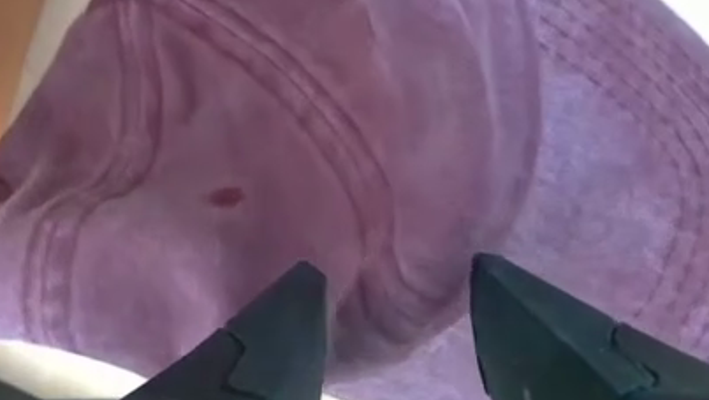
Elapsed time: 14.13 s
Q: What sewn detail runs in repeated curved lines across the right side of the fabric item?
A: Rows of stitching
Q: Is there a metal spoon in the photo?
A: No, there is no metal spoon in view.
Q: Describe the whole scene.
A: A faded purple fabric item, which looks like a cap, fills most of the view, with seams and a small dark reddish mark on it. Two dark gripper fingers reach in from the bottom edge. Bits of a pale surface show around the fabric, with a patch of orange-brown at the upper left.
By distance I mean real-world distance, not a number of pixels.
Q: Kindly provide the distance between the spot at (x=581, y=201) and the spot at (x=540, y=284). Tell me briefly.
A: 1.5 inches
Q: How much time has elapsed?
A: The elapsed time is 14.13 seconds.
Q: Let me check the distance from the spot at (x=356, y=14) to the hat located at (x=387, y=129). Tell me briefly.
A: Somewhere around 0.9 inches.
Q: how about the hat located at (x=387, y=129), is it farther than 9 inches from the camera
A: no
